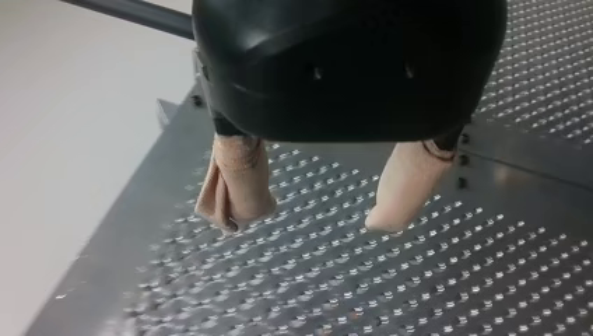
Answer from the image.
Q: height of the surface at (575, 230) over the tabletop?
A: 0.0 cm
